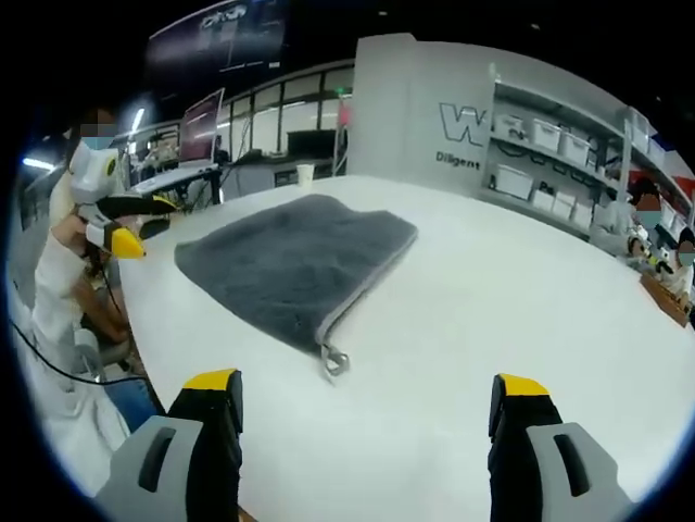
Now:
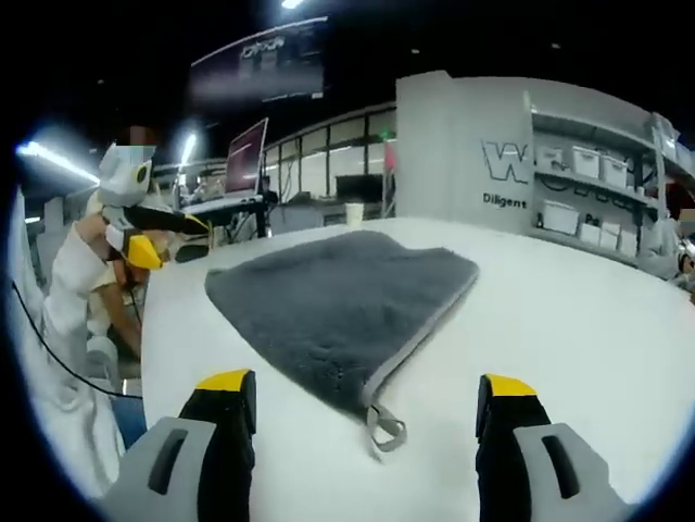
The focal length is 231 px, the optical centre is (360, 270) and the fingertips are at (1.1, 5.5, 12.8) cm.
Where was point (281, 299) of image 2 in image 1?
[246, 265]
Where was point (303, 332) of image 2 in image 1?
[267, 292]
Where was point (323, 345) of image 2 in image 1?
[283, 301]
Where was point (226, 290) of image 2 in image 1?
[195, 261]
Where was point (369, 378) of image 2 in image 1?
[320, 323]
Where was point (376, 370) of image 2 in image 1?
[325, 317]
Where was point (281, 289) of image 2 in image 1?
[244, 256]
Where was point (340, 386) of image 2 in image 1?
[299, 331]
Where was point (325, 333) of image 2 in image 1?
[285, 291]
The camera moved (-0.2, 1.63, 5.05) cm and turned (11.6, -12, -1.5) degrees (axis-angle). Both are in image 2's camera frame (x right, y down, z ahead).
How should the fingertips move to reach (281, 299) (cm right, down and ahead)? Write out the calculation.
Same point in image 1: (246, 265)
Lens distortion: too large to triangulate
Depth ≈ 25.5 cm
Right of the camera ≈ -9.2 cm
Down from the camera ≈ 3.4 cm
Offset = (right, down, depth) - fingertips = (-9.2, 3.4, 25.5) - (1.1, 5.5, 12.8) = (-10.3, -2.1, 12.7) cm
Would the fingertips close on that exact spot? no
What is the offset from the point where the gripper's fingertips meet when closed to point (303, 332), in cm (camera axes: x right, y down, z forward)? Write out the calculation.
Same point in image 1: (267, 292)
Lens distortion: too large to triangulate
Depth ≈ 19.8 cm
Right of the camera ≈ -5.2 cm
Down from the camera ≈ 5.5 cm
Offset = (right, down, depth) - fingertips = (-5.2, 5.5, 19.8) - (1.1, 5.5, 12.8) = (-6.3, 0.0, 7.0) cm
Would the fingertips close on that exact spot? no
